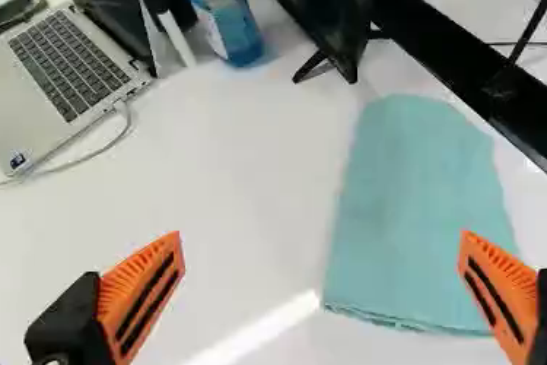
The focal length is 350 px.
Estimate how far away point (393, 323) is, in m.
0.302
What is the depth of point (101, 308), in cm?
11.9
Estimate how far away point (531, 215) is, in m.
0.343
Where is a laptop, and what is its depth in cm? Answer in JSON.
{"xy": [57, 72], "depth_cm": 53.2}
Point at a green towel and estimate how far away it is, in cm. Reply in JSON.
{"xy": [420, 178], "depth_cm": 35.6}
